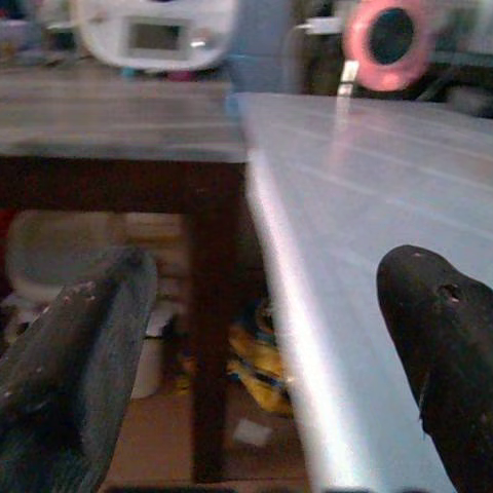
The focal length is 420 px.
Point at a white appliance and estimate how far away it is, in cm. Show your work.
Location: (146, 35)
Opposite edges: (81, 35), (232, 35)
Size in the image = 232 - 81 = 151 px
Physical size ≈ 27.2 cm
Depth = focal length × physical size / size in the image = 420 × 27.2 / 151 = 75.7 cm
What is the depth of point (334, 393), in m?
0.188
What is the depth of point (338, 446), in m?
0.167
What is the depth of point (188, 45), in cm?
73.9
